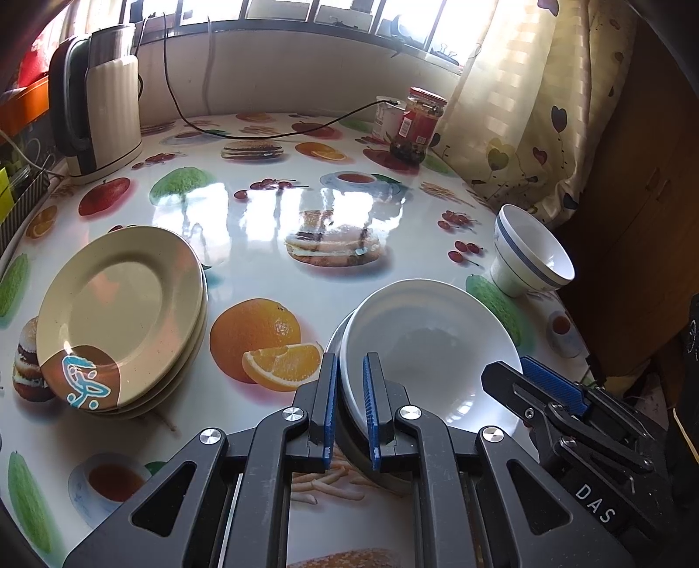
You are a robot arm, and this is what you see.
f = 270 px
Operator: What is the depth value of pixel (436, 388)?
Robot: 0.156 m.
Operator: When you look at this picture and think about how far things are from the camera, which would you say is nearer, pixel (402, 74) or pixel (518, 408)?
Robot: Pixel (518, 408).
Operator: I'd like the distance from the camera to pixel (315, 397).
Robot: 0.088 m.
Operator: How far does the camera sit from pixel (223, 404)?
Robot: 0.143 m.
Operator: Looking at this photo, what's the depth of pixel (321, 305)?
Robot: 0.205 m.
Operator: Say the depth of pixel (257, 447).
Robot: 0.063 m.
